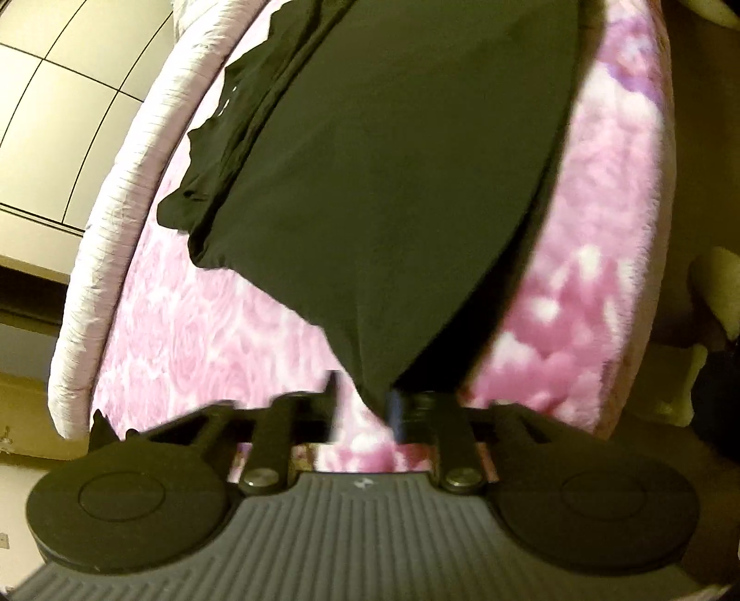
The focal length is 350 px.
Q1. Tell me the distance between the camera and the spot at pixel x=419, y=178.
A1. 192 mm

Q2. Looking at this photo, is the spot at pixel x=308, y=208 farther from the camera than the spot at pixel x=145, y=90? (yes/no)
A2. no

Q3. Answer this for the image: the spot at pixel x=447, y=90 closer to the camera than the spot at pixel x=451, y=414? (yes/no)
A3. no

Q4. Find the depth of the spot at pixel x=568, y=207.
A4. 144 mm

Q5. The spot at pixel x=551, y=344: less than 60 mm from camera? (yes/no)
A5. no

